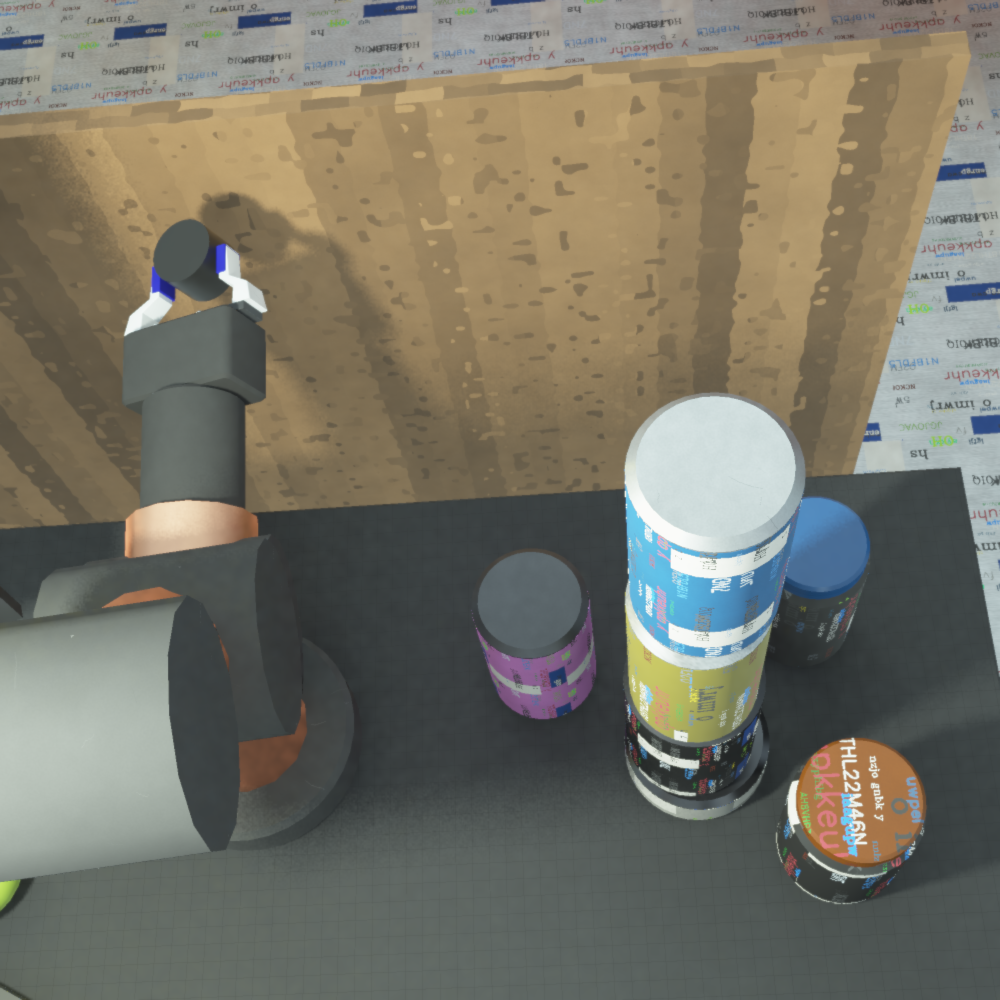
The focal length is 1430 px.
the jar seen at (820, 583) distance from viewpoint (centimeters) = 77.8
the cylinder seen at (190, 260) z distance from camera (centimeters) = 91.2
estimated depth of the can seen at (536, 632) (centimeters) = 78.6
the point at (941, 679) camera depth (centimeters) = 87.7
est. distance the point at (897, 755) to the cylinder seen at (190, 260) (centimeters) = 52.4
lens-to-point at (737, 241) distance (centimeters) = 105.7
